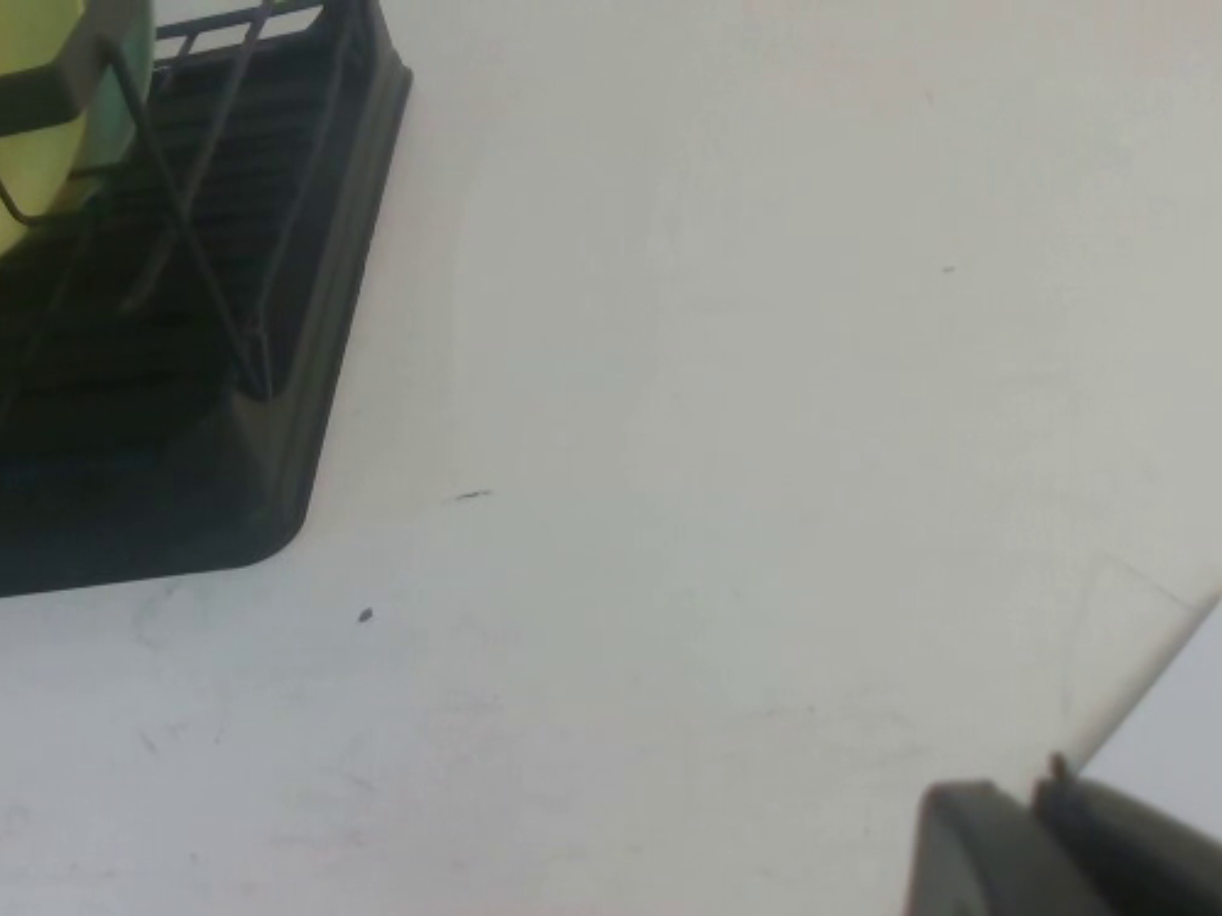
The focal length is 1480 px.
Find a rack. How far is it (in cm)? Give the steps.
Position in the image: (94, 410)
Edges: (47, 64), (47, 589)
Size in pixels = 589 - 64 = 525 px
Physical size ≈ 12.5 cm
Depth = focal length * physical size / size in pixels = 1480 * 12.5 / 525 = 35.2 cm
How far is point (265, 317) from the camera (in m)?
0.390
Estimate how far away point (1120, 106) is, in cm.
43.2
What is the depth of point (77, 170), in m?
0.432
